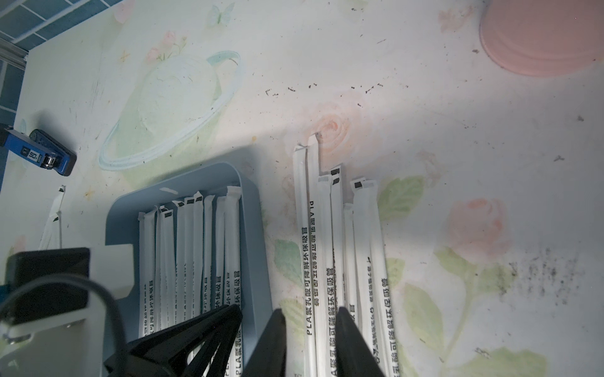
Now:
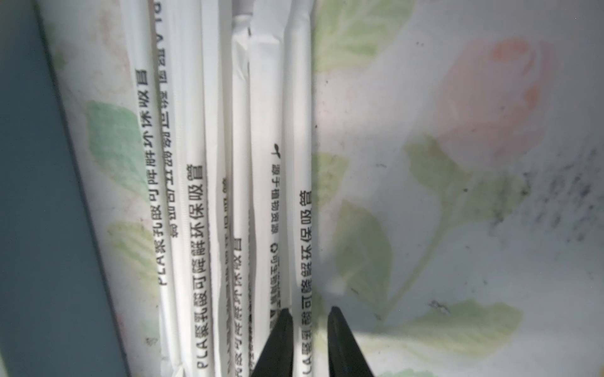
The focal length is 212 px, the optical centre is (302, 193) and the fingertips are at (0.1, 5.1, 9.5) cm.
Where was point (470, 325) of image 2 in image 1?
[509, 368]
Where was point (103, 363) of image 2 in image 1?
out of view
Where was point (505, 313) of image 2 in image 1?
[532, 358]
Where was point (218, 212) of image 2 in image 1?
[341, 291]
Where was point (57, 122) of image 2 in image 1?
[261, 249]
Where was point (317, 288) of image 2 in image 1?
[399, 338]
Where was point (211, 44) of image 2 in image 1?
[335, 215]
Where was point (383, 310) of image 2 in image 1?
[444, 355]
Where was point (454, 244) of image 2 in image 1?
[479, 308]
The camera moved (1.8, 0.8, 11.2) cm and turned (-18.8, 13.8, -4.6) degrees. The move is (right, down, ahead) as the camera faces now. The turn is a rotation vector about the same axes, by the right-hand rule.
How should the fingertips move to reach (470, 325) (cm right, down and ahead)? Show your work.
In image 1: (509, 368)
Lens distortion: small
Without the rotation = (509, 368) rotated by (18.8, -13.8, 4.6) degrees = (396, 266)
Parallax in x = 396 - 470 = -74 px
Pixels from centre = 396 - 302 = 94 px
Depth = (focal length * move right - pixels from centre * move ahead) / parallax = (212 * 1.8 - 94 * 11.2) / (-74) = (381.6 - 1052.8) / (-74) = -671.2 / (-74) = 9.1 cm
Right of the camera: about 7.3 cm
Down from the camera: about 5.3 cm
From the fingertips = (right, down, depth) - fingertips = (7.3, 5.3, 9.1) - (0.1, 5.1, 9.5) = (7.2, 0.2, -0.4) cm
If I closed now, would that point be between the fingertips? no
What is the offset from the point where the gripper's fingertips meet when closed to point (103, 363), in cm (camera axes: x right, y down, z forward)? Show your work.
In image 1: out of view, so can't triangulate
Depth by eye: about 10.9 cm
Right of the camera: about -10.3 cm
Down from the camera: about 8.2 cm
From the fingertips = (right, down, depth) - fingertips = (-10.3, 8.2, 10.9) - (0.1, 5.1, 9.5) = (-10.4, 3.1, 1.4) cm
If I closed now, would that point be between the fingertips? no
